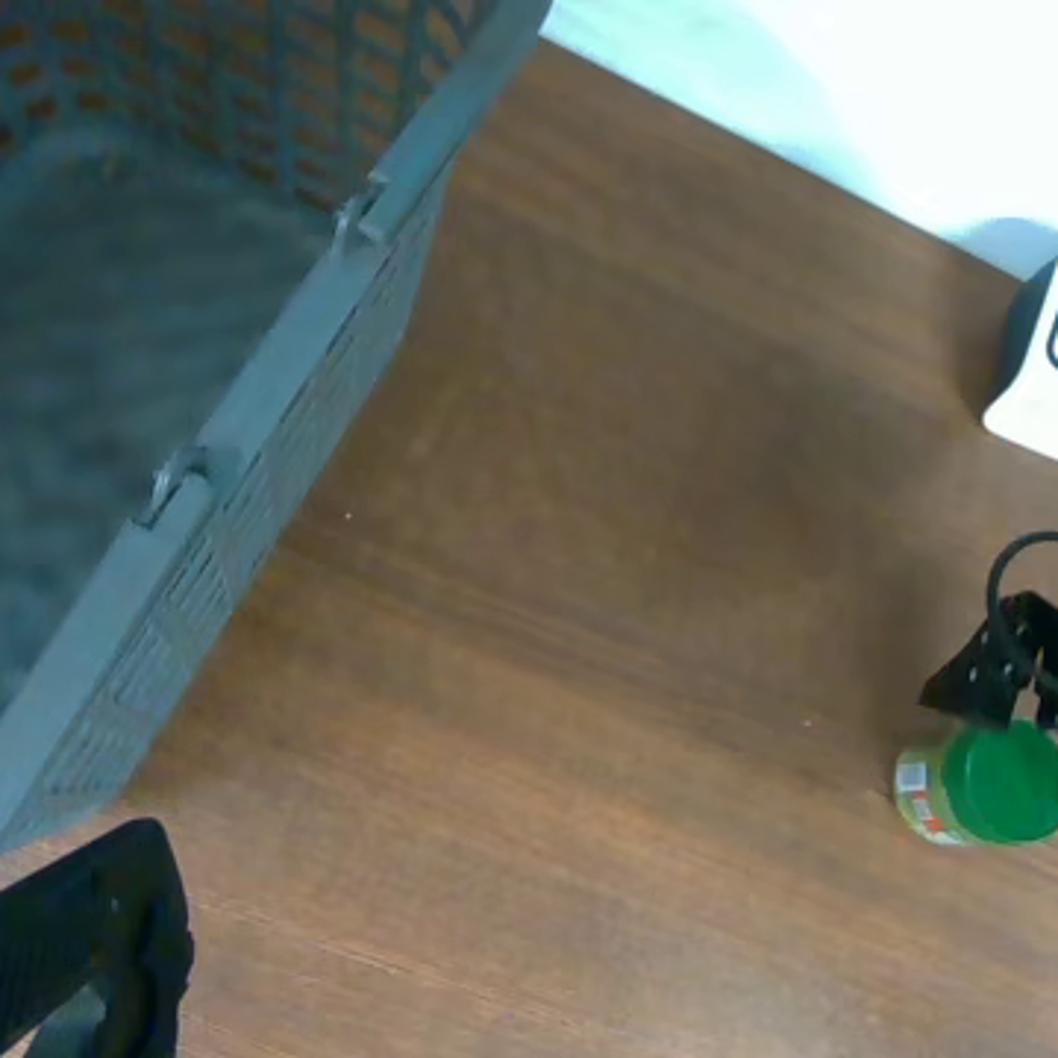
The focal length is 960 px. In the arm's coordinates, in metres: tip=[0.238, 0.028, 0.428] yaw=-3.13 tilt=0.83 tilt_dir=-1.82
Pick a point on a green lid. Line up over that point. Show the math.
Green lid: pixel (1003, 765)
Spot straight below the gripper: (429, 863)
Error right in the image: about 0.262 m
Error up in the image: about 0.048 m
Image right, in the arm's axes = (cos(yaw), sin(yaw)) = (cos(-3.13), sin(-3.13)) = (-1.000, -0.012)
Image up, in the arm's axes = (-sin(yaw), cos(yaw)) = (0.012, -1.000)
Move = error right * image right + error up * image up = 0.262 * (-1.000, -0.012) + 0.048 * (0.012, -1.000) = (-0.261, -0.051) m
Goal = tip + move = (0.238, 0.028) + (-0.261, -0.051) = (-0.023, -0.023) m
Distance to move = sqrt((-0.261)^2 + (-0.051)^2) = 0.266 m
Lined up before the move (within 0.02 m)? 0.266 >= 0.02, so no
